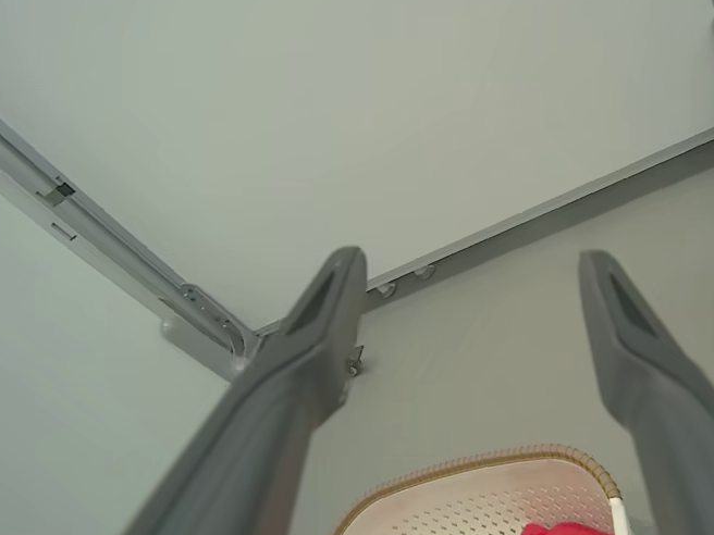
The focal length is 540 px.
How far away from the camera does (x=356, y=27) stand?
0.68 meters

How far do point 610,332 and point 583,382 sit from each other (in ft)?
2.02

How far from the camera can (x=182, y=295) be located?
103.7cm

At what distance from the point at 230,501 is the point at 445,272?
93.5cm

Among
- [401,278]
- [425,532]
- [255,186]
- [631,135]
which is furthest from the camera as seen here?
[401,278]

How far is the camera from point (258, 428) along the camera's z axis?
0.250ft

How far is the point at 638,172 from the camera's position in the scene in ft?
2.41

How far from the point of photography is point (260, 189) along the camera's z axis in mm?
884

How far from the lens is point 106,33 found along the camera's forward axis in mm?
754

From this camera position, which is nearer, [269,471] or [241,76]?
[269,471]

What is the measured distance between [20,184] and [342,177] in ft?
1.53

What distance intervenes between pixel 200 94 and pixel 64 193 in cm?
30.8

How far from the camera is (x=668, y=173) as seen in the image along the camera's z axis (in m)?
0.77

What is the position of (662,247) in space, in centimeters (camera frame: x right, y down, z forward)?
(42.3, -2.5, 68.7)

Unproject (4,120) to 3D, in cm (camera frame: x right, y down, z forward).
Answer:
(-52.7, -22.5, 87.6)

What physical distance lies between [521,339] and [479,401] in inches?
4.17

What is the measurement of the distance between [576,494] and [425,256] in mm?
508

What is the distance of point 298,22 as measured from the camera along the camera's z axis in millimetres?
693

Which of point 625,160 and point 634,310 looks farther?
point 625,160

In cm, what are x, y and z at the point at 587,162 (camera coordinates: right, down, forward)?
(33.9, -15.4, 74.1)

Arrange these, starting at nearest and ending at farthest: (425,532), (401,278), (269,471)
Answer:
(269,471)
(425,532)
(401,278)

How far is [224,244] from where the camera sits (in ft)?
3.20
